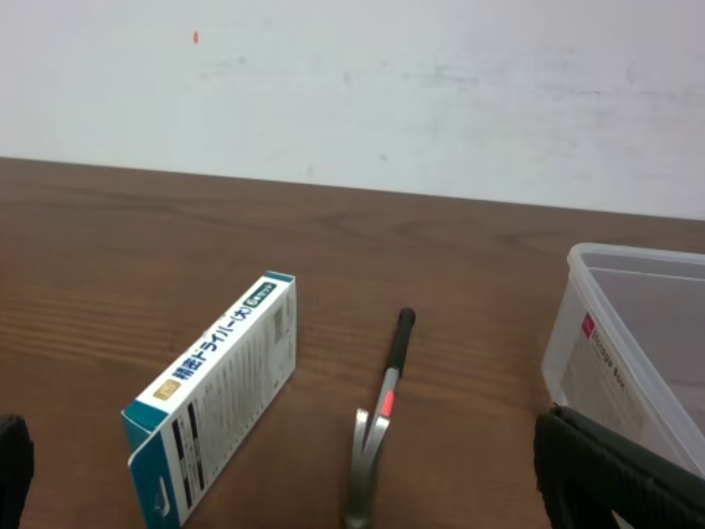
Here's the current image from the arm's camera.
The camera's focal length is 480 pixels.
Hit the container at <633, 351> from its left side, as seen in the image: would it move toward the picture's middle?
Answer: no
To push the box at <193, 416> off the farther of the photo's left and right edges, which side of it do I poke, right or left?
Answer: left
